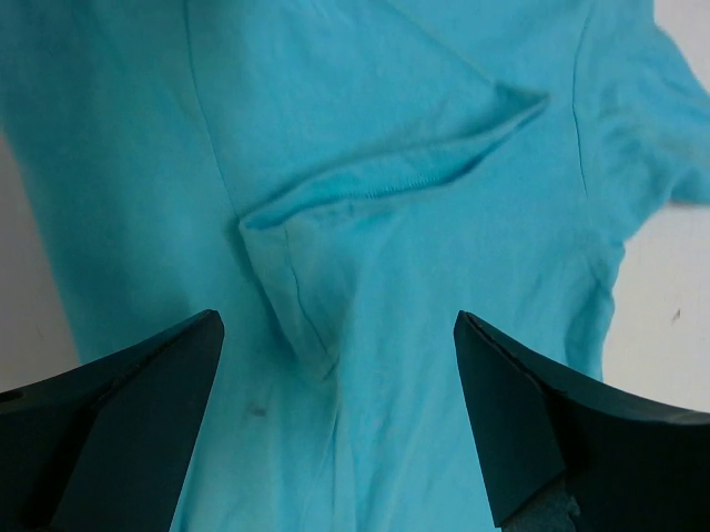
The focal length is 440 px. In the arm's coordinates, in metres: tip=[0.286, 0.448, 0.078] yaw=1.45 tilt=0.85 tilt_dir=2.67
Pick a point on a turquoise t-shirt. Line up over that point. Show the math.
Turquoise t-shirt: pixel (338, 174)
Going straight down, the gripper lands at: (301, 299)
Gap right in the picture ≈ 0.017 m
Gap up in the picture ≈ 0.054 m
Picture right, in the arm's axes = (cos(yaw), sin(yaw)) = (cos(1.45), sin(1.45)) = (0.121, 0.993)
Picture up, in the arm's axes = (-sin(yaw), cos(yaw)) = (-0.993, 0.121)
Move = gap right * picture right + gap up * picture up = 0.017 * (0.121, 0.993) + 0.054 * (-0.993, 0.121) = (-0.052, 0.023) m
Target = tip + move = (0.286, 0.448) + (-0.052, 0.023) = (0.234, 0.471) m
Length of the move = sqrt((-0.052)^2 + 0.023^2) = 0.057 m
Lined up before the move (within 0.02 m)? 0.057 >= 0.02, so no
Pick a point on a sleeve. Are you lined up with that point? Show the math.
Sleeve: pixel (641, 108)
Going straight down, the gripper lands at: (301, 299)
Gap right in the picture ≈ 0.211 m
Gap up in the picture ≈ 0.105 m
Picture right, in the arm's axes = (cos(yaw), sin(yaw)) = (cos(1.45), sin(1.45)) = (0.121, 0.993)
Picture up, in the arm's axes = (-sin(yaw), cos(yaw)) = (-0.993, 0.121)
Move = gap right * picture right + gap up * picture up = 0.211 * (0.121, 0.993) + 0.105 * (-0.993, 0.121) = (-0.079, 0.222) m
Target = tip + move = (0.286, 0.448) + (-0.079, 0.222) = (0.207, 0.670) m
Length of the move = sqrt((-0.079)^2 + 0.222^2) = 0.236 m
Lined up (within 0.02 m)? 0.236 >= 0.02, so no
